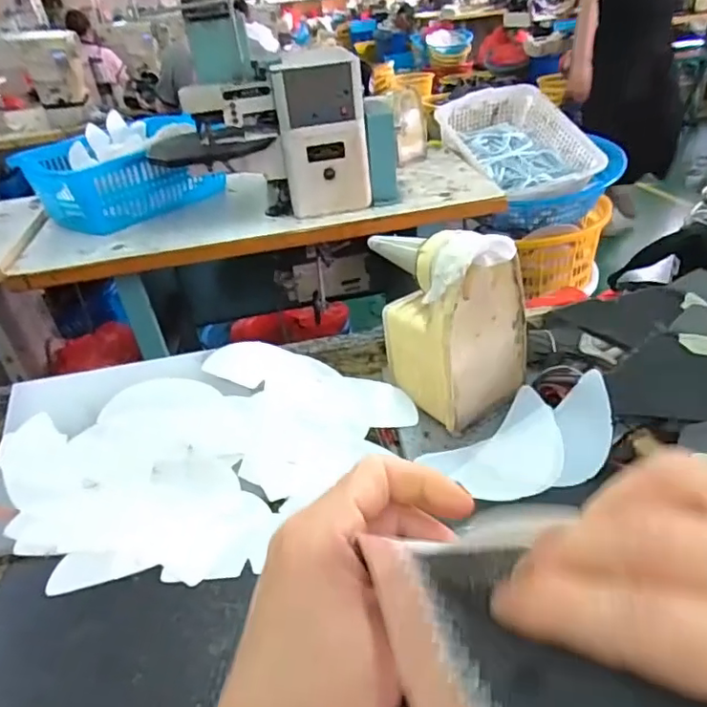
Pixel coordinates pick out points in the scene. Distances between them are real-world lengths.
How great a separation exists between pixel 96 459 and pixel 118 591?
17.0 cm

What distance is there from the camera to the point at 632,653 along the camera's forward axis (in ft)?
0.422

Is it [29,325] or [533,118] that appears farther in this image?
[533,118]

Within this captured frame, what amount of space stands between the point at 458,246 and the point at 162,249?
0.953m

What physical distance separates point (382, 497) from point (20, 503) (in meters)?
0.521

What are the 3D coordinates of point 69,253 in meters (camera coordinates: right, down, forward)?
(-0.700, -0.246, 1.376)

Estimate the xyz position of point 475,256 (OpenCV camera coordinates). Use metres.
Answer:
(0.114, -0.090, 0.521)

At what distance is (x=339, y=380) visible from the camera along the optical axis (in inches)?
26.25

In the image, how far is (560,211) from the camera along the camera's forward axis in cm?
167.0

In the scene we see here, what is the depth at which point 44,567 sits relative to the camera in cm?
52.4

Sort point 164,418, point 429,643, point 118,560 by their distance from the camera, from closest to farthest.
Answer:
point 429,643 < point 118,560 < point 164,418

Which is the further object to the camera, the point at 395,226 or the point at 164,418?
the point at 395,226

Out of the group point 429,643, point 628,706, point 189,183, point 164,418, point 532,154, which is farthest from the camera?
point 532,154

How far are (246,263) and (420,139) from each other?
0.690 meters

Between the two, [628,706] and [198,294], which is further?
[198,294]

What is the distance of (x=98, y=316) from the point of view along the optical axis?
1855 millimetres

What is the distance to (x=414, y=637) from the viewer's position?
5.82 inches

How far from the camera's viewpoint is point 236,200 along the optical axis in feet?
5.203

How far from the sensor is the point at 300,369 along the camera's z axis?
0.677 m

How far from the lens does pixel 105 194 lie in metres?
1.393

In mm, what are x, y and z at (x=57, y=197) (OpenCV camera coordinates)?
(-768, -406, 1451)

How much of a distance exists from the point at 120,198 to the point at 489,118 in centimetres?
125.1

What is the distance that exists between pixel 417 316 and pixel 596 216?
141.4 cm
